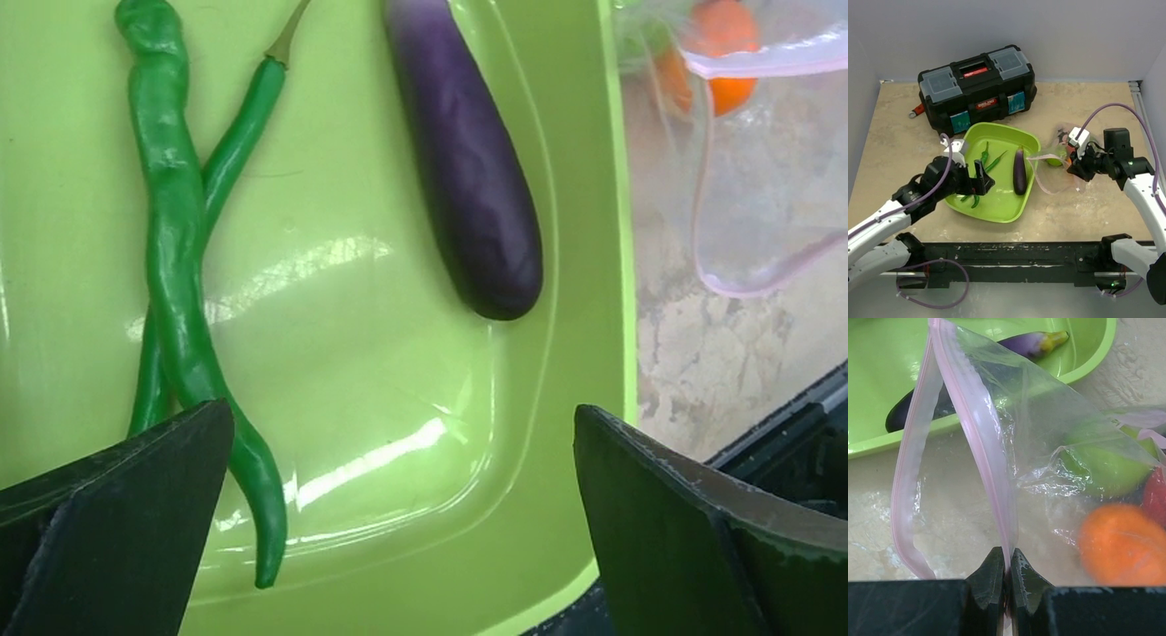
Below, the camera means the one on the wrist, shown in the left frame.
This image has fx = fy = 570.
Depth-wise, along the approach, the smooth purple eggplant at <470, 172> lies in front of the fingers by 6.1 in.
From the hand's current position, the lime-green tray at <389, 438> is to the left.
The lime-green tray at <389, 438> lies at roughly 11.5 in from the camera.
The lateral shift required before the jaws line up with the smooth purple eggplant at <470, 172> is 1.1 in to the right.
